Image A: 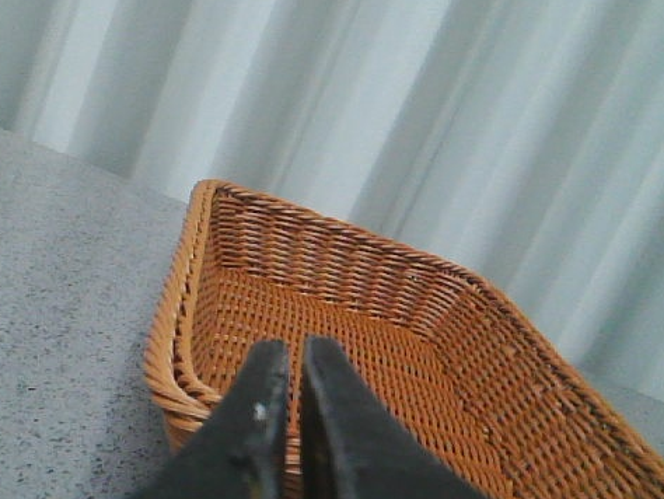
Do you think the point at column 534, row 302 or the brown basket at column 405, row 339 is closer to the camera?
brown basket at column 405, row 339
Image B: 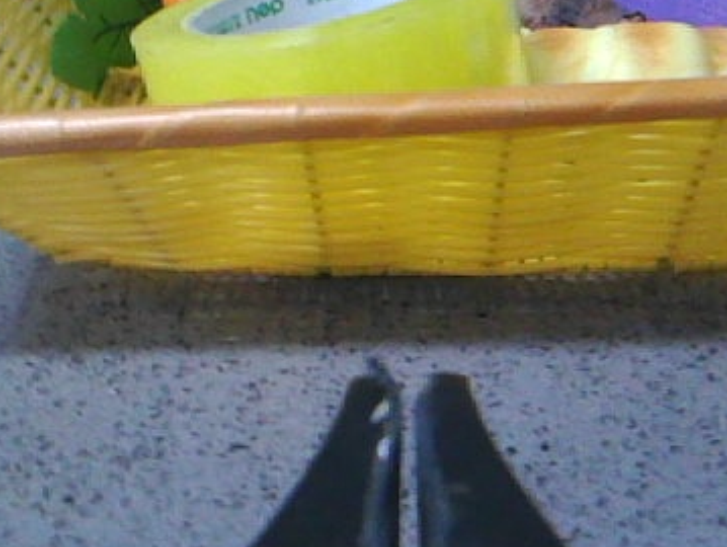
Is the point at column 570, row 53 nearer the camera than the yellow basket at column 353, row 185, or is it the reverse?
yellow basket at column 353, row 185
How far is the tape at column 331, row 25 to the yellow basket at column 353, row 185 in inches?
1.7
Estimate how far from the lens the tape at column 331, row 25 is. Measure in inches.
9.6
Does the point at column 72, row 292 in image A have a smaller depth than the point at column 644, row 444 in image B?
Nope
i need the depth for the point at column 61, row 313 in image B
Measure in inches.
10.6
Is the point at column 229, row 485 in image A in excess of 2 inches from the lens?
Yep
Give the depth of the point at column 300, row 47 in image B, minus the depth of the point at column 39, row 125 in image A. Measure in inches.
-15.2
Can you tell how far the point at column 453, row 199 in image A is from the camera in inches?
26.8
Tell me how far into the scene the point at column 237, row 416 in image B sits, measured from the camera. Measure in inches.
9.3
